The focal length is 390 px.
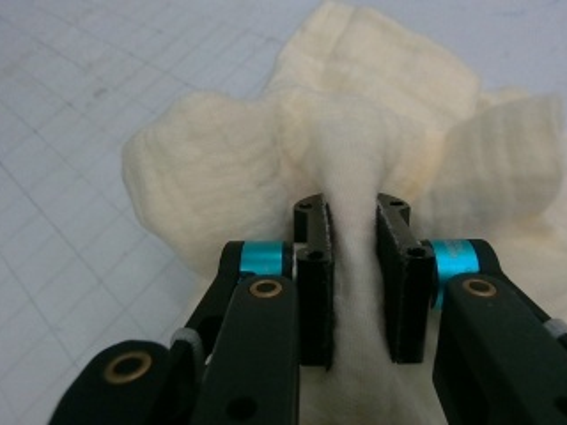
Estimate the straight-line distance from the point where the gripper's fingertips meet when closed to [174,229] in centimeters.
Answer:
5.5

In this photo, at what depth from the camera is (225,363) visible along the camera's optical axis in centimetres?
5.2

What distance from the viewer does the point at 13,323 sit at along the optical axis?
15.7cm

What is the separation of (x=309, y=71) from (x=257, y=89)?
0.094 feet

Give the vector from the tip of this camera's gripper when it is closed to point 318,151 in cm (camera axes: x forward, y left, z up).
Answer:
(1.4, 0.5, 2.6)

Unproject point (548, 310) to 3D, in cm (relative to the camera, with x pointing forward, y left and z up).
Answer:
(8.6, -6.2, -2.3)

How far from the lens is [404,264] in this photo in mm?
75

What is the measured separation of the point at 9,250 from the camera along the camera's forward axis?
179 millimetres

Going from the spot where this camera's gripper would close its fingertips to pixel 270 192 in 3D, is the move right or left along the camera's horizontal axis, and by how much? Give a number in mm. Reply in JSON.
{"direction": "left", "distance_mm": 20}

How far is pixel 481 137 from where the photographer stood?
11.8 cm

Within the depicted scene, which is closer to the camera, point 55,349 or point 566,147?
point 566,147

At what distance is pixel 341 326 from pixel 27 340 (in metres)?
0.129

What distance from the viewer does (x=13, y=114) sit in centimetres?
24.1

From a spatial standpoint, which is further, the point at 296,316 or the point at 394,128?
the point at 394,128

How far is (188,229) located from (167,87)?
11.5 centimetres

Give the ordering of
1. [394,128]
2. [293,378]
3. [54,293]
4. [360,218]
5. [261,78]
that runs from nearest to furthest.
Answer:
[293,378]
[360,218]
[394,128]
[54,293]
[261,78]

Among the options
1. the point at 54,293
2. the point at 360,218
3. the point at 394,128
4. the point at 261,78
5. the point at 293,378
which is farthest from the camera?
the point at 261,78

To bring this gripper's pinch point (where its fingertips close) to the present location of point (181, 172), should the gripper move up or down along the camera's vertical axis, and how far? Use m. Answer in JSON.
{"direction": "up", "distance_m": 0.020}

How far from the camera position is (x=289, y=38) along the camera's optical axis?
0.681ft

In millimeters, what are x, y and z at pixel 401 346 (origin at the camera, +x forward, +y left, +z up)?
(80, -25, -28)

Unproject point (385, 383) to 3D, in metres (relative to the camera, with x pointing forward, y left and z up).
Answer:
(0.082, -0.022, -0.037)

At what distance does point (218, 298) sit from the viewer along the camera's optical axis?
0.248ft

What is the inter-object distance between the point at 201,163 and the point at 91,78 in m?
0.149

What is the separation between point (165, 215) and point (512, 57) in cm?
15.6

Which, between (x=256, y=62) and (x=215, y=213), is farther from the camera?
(x=256, y=62)

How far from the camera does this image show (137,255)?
0.158m

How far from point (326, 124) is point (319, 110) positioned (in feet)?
0.036
